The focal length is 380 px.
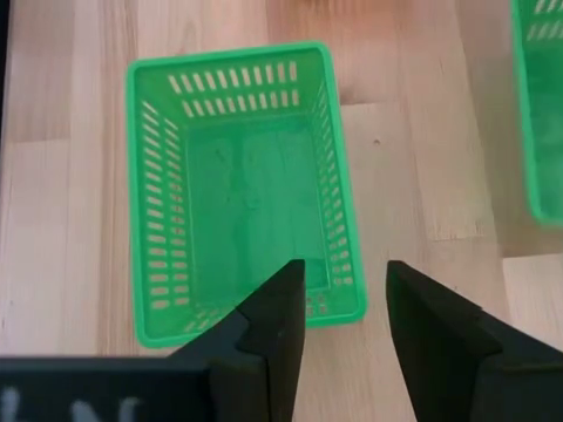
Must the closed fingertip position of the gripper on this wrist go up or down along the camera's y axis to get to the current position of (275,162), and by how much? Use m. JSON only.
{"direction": "up", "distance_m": 0.052}

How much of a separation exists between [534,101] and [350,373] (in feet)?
0.732

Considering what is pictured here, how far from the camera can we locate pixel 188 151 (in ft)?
0.871

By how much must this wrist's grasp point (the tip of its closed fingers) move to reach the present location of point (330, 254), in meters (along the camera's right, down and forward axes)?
(0.011, 0.009, 0.130)

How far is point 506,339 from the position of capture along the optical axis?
59 mm

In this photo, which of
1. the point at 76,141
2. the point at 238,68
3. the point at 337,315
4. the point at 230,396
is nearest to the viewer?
the point at 230,396

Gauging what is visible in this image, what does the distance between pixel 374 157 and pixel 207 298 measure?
0.144 meters

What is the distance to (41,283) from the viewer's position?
0.258 metres

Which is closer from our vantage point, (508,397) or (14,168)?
(508,397)

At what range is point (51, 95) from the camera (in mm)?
283

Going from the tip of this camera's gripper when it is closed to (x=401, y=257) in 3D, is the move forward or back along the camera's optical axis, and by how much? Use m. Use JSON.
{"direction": "forward", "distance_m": 0.130}

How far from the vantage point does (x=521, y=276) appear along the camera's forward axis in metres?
0.227

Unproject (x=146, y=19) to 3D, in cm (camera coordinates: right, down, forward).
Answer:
(-9.9, -14.1, 28.8)

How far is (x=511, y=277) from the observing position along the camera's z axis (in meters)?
0.228

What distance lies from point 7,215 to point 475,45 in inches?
13.60

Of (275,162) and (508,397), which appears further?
(275,162)

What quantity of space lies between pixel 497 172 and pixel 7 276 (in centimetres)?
33.0

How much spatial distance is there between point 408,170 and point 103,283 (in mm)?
213

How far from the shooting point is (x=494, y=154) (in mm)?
245

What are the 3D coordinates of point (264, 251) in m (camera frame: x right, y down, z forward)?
(-0.010, 0.026, 0.249)

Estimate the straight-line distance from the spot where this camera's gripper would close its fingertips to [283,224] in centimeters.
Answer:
14.5

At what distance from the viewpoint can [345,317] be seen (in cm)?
17.7

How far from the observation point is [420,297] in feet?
0.254

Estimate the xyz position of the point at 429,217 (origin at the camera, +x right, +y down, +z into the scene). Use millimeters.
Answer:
(97, 4, 241)

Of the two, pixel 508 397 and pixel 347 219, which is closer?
pixel 508 397

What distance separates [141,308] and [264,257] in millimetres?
84

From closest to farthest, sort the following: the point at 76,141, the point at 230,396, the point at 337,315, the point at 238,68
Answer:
the point at 230,396, the point at 337,315, the point at 238,68, the point at 76,141
